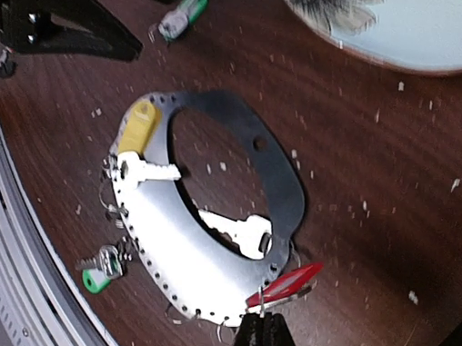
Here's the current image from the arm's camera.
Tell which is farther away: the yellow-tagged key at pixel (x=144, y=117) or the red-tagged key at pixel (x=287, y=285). the yellow-tagged key
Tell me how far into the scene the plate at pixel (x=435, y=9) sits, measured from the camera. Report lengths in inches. 6.3 in
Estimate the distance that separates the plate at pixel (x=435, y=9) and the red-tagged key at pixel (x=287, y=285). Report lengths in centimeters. 18.6 cm
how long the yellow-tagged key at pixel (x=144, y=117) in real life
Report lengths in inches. 1.5 in
